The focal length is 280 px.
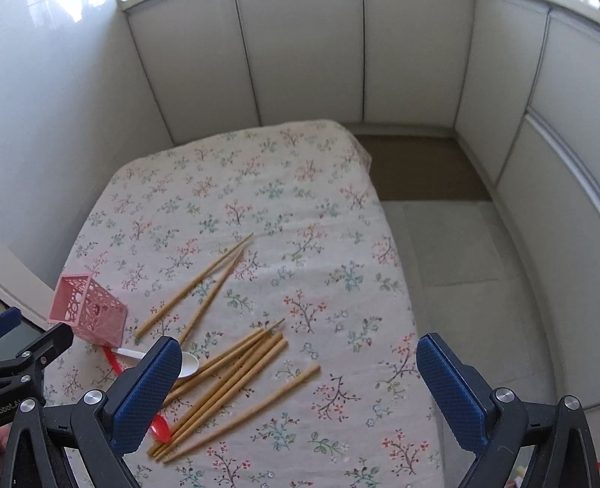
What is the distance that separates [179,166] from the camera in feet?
1.791

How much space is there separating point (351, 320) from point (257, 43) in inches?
34.67

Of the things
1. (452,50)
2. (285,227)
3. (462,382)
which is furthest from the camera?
(452,50)

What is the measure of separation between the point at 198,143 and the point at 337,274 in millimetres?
455

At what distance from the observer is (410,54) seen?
72.6 centimetres

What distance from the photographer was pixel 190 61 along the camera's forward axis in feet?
2.451

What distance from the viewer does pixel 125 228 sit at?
18.24 inches

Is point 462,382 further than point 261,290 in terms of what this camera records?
No

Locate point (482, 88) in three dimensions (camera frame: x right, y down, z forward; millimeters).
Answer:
(608, -557, 673)

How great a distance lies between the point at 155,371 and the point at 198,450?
279 millimetres

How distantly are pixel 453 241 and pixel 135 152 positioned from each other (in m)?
1.063

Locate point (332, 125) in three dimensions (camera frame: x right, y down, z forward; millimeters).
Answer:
(68, -279, 568)

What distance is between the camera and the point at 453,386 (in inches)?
2.45

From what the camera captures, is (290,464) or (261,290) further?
(261,290)

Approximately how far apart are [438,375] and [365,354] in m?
0.248

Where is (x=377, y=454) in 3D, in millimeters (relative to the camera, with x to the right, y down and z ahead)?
(81, 217, 237)

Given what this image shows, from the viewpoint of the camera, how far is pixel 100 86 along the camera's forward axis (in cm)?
55.1

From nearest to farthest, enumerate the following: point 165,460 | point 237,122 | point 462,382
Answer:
point 462,382
point 165,460
point 237,122

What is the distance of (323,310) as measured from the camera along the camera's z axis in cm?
34.0

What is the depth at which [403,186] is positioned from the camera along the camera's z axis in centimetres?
88.8

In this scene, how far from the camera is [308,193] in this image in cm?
46.1

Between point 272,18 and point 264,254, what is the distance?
774mm

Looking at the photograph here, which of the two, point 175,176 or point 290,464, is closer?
point 290,464
